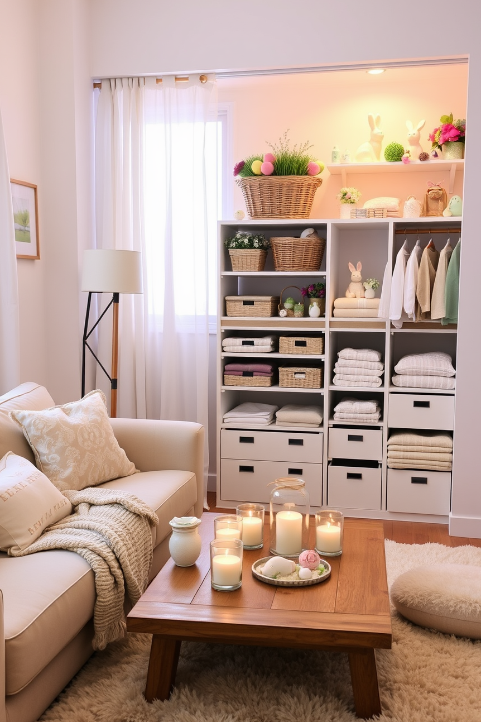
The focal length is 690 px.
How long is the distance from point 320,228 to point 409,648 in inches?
97.9

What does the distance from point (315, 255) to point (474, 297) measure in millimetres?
896

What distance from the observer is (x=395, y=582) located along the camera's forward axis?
8.60ft

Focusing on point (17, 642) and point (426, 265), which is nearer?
point (17, 642)

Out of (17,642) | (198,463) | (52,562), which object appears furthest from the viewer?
(198,463)

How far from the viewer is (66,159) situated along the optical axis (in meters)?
3.86

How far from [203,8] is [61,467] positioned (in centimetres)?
264

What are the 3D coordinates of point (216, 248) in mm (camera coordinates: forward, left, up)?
(4080, 139, 657)

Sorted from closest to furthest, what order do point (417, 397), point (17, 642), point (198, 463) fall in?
point (17, 642), point (198, 463), point (417, 397)

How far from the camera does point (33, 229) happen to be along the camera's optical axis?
377 cm

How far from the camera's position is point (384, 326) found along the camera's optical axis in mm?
3791

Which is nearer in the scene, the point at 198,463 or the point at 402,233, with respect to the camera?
the point at 198,463

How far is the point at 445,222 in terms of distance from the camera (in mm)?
3719

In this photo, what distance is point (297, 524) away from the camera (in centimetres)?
225

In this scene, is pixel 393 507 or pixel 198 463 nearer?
pixel 198 463

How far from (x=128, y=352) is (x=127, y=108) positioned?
141 cm

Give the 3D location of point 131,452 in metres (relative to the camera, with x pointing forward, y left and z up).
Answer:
(3.12, 0.49, -0.41)

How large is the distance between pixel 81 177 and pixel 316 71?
4.68ft

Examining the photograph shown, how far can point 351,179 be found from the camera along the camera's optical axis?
4166 mm

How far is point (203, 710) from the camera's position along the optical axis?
1990mm

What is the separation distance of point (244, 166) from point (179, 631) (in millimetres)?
2686

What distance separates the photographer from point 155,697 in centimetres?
203

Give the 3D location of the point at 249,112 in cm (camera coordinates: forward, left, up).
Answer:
(425, -6, 151)
